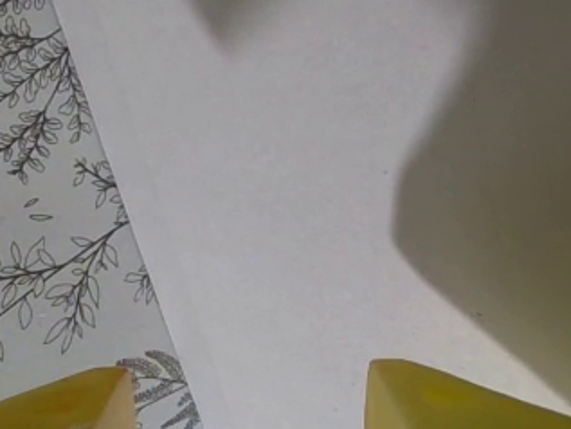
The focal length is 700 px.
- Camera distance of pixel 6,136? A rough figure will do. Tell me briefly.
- 16 centimetres, roughly.
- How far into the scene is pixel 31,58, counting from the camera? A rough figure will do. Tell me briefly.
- Somewhere near 16 centimetres.
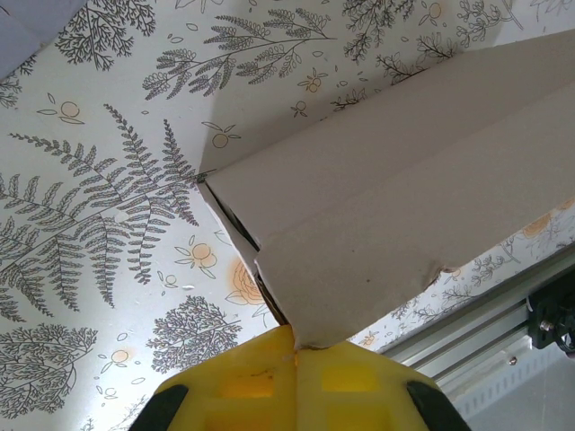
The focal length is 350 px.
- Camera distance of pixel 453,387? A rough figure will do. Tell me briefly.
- 35 centimetres, roughly.
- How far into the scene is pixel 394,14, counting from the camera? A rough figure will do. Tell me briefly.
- Somewhere near 21 centimetres.
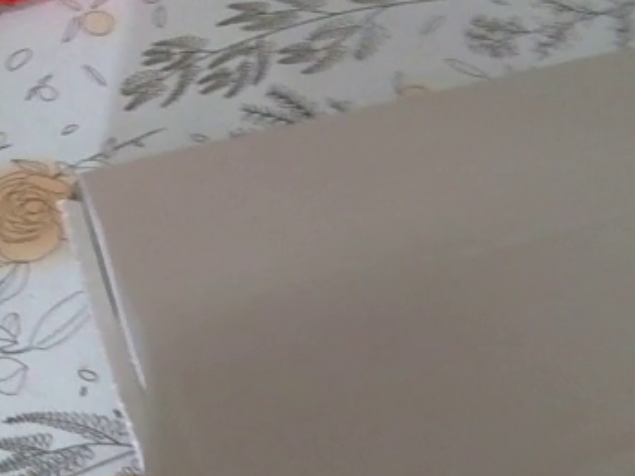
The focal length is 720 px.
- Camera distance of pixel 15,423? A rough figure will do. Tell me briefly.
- 16 centimetres, roughly.
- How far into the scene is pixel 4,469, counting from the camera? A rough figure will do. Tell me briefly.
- Somewhere near 16 centimetres.
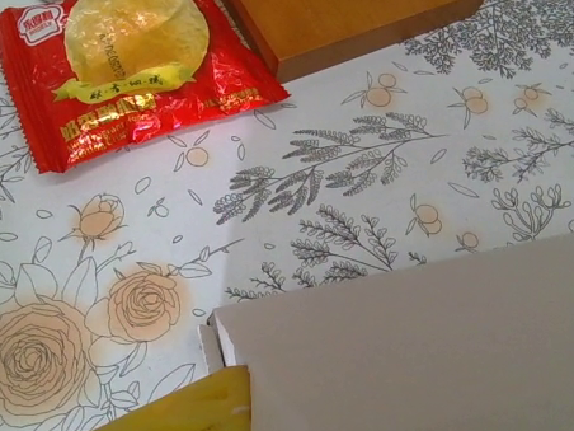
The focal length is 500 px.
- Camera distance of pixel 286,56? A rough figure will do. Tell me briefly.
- 21 centimetres, roughly.
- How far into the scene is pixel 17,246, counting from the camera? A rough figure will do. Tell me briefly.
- Somewhere near 18 centimetres.
